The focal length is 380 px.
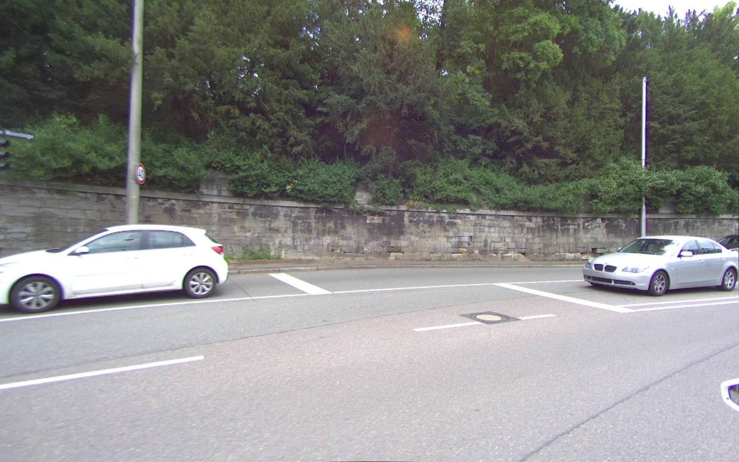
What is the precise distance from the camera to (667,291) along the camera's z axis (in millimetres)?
9689

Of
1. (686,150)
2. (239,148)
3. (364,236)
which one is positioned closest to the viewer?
(239,148)

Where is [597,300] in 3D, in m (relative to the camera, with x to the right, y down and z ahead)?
(4.93, 1.40, 8.28)

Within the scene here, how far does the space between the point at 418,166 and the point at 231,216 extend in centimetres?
787

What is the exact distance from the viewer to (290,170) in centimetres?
1481

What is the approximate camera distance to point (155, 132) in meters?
13.8

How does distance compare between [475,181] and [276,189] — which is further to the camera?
[475,181]

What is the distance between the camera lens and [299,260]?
13.5m

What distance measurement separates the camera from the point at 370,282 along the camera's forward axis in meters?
10.0

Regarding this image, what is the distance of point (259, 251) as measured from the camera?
14.3 m

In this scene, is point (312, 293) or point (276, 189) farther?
point (276, 189)

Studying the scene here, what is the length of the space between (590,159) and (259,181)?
17.3 m

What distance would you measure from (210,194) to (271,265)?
12.5 ft

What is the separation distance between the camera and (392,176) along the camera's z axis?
15.9 metres

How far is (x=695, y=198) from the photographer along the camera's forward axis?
19.9m

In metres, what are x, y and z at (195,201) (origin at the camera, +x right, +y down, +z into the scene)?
(-6.23, -1.09, 13.36)

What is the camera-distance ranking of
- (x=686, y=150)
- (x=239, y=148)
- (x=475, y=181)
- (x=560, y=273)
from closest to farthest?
(x=560, y=273) < (x=239, y=148) < (x=475, y=181) < (x=686, y=150)

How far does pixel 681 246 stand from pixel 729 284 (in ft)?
7.02

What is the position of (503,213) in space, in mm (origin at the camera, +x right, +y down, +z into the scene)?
(5978, -907, 17306)

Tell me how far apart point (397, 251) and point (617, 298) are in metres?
8.63

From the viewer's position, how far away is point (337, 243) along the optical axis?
601 inches

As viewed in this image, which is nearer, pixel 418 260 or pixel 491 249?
pixel 418 260

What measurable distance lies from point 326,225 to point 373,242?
6.73ft
